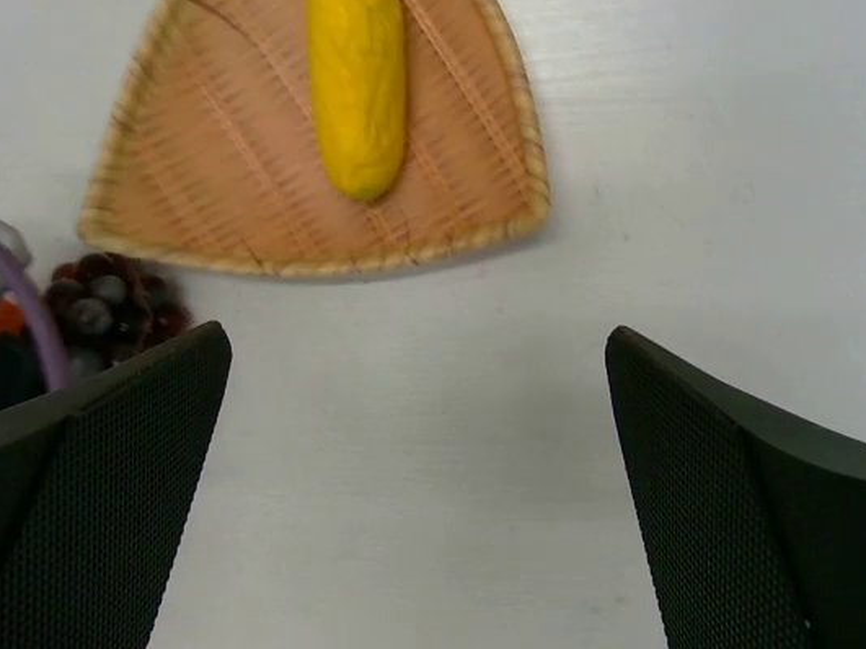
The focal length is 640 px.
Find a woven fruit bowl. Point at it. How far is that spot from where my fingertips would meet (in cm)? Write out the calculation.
Where the fingertips would meet: pixel (415, 338), depth: about 14.9 cm
Woven fruit bowl: pixel (230, 160), depth: about 33.7 cm
Ahead = object depth - fingertip depth = 33.7 - 14.9 = 18.8 cm
Right of the fingertips: about -10.6 cm
Down from the fingertips: about -7.3 cm
Distance = sqrt(ahead^2 + right^2 + down^2) = sqrt(18.8^2 + (-10.6)^2 + (-7.3)^2) = 22.8 cm
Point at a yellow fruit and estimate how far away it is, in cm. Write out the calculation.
Position in the image: (356, 66)
Edge pixels: (309, 66), (406, 66)
Size in pixels = 406 - 309 = 97 px
Physical size: about 4.6 cm
Distance = focal length * physical size / size in pixels = 640 * 4.6 / 97 = 30.4 cm
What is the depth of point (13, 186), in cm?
37.7
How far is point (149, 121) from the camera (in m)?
0.32
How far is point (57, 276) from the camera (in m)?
0.35
